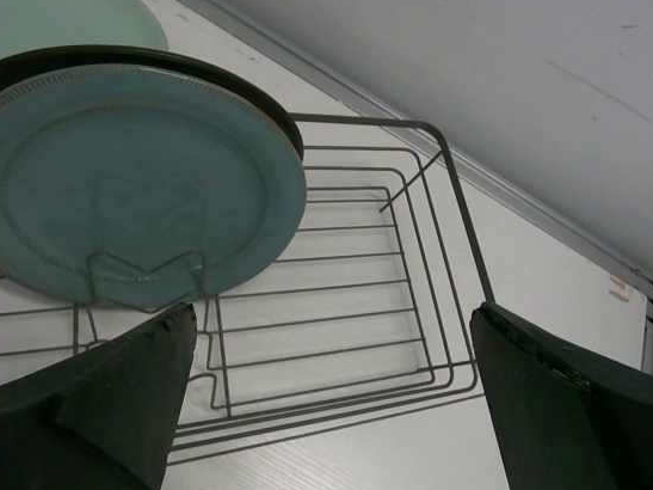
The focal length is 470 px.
Query: How far is point <55, 206> from me, looking through this camera?
Result: 11.8 inches.
Query: How far is point <568, 12> from me, looking through this camera?
Result: 17.6 inches.
Query: How far is point <284, 307> from me, looking through this camera?
Result: 17.2 inches.
